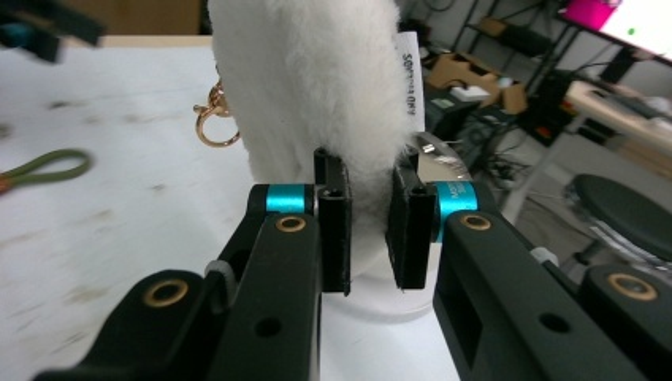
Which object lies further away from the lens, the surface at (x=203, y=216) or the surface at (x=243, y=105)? surface at (x=203, y=216)
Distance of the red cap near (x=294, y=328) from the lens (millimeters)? Not in view
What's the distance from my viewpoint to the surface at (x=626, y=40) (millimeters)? 1341
